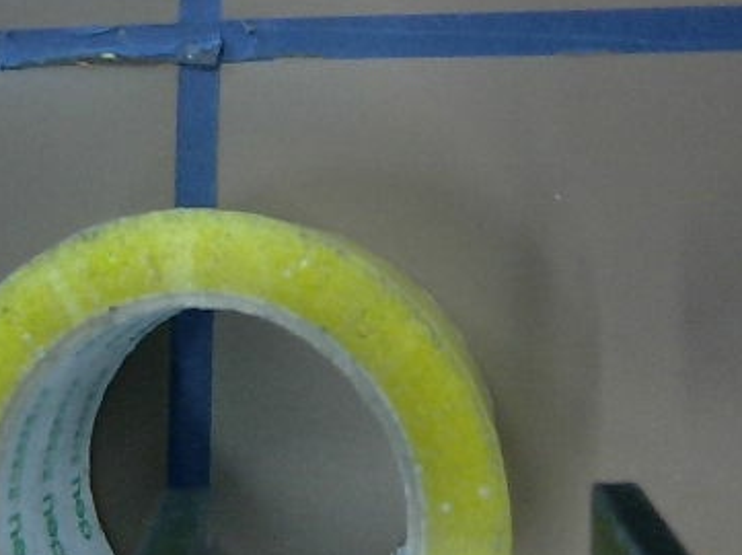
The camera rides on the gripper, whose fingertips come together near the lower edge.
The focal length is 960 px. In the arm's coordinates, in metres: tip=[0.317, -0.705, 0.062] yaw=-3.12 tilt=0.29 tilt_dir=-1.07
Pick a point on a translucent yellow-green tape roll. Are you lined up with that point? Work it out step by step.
Translucent yellow-green tape roll: pixel (5, 547)
Going straight down, the gripper lands at: (398, 531)
Offset right in the image ≈ -0.073 m
Offset up in the image ≈ -0.003 m
Image right, in the arm's axes = (cos(yaw), sin(yaw)) = (cos(-3.12), sin(-3.12)) = (-1.000, -0.022)
Image up, in the arm's axes = (-sin(yaw), cos(yaw)) = (0.022, -1.000)
Move = offset right × image right + offset up × image up = -0.073 × (-1.000, -0.022) + (-0.003) × (0.022, -1.000) = (0.073, 0.005) m
New position = tip + move = (0.317, -0.705) + (0.073, 0.005) = (0.390, -0.700) m
Distance to move = √(0.073² + 0.005²) = 0.073 m
Lined up (within 0.02 m)? 0.073 ≥ 0.02, so no
